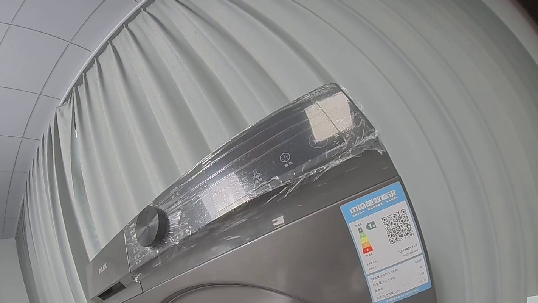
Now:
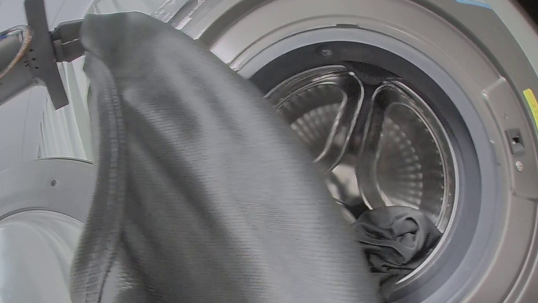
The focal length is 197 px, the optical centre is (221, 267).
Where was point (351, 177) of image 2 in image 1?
out of view
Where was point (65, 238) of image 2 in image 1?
out of view
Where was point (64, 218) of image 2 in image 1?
out of view
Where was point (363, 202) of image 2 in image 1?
out of view
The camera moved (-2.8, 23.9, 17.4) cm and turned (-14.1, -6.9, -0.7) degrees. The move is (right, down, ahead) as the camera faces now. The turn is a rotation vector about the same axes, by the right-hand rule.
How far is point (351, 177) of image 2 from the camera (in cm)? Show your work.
Match in image 1: out of view, so can't triangulate
Estimated depth ≈ 34.5 cm
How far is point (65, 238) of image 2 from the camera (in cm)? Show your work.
Match in image 1: out of view, so can't triangulate
Estimated depth ≈ 21.0 cm
